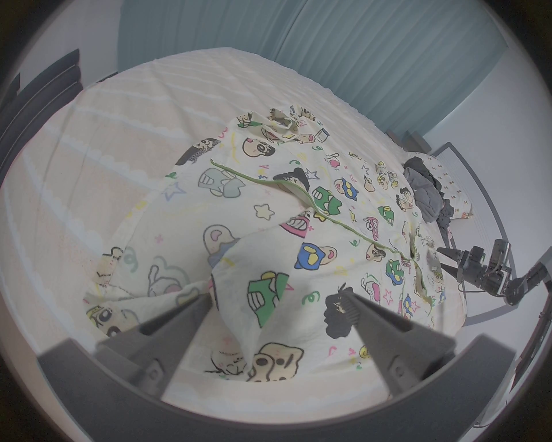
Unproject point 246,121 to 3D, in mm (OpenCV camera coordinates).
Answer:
(-44, -152, 202)

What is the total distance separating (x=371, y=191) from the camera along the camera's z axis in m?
0.29

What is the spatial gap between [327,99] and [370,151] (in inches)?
15.53

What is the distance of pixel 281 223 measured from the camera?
0.15 meters

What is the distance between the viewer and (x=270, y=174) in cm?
17.8

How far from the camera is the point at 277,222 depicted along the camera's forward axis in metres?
0.15

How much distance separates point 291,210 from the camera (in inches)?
6.65

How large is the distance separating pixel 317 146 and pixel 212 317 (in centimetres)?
29.6

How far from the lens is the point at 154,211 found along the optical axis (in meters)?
0.11

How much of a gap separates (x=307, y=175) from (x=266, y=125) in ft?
0.36

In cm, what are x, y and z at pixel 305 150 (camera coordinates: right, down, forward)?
(5.5, -12.3, 24.7)

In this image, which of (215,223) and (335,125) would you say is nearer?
(215,223)

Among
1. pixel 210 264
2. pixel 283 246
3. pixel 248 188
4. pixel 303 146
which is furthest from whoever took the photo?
pixel 303 146

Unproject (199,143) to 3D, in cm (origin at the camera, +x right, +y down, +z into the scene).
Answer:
(-9.1, -9.3, 15.7)

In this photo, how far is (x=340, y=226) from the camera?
19.2cm

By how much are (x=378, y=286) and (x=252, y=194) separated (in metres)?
0.21

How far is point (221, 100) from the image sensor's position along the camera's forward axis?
230 millimetres

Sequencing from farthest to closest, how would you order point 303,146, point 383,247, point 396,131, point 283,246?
point 396,131, point 303,146, point 383,247, point 283,246

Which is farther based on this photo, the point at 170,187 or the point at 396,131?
the point at 396,131

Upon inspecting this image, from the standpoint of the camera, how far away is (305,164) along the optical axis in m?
0.23

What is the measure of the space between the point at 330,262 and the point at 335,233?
4.0cm

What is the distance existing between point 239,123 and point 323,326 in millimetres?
281

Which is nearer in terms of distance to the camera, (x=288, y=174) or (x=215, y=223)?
(x=215, y=223)
